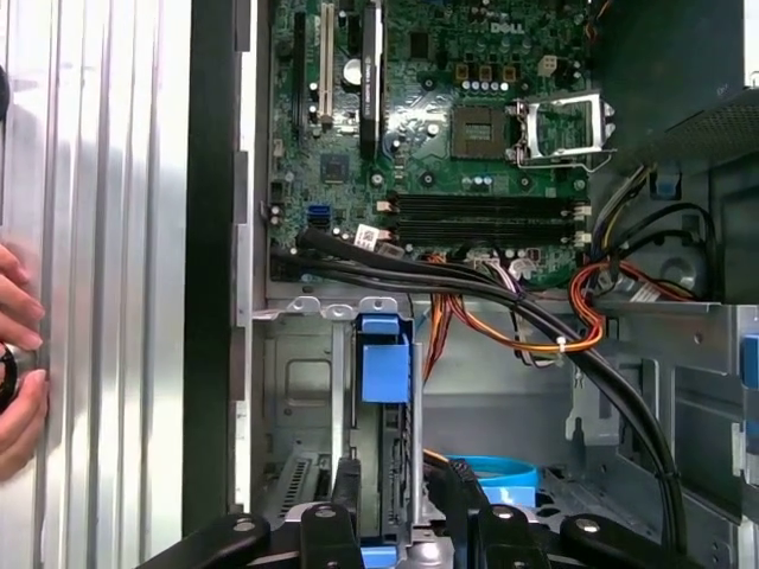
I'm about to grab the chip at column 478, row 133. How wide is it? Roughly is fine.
Approx. 4 cm
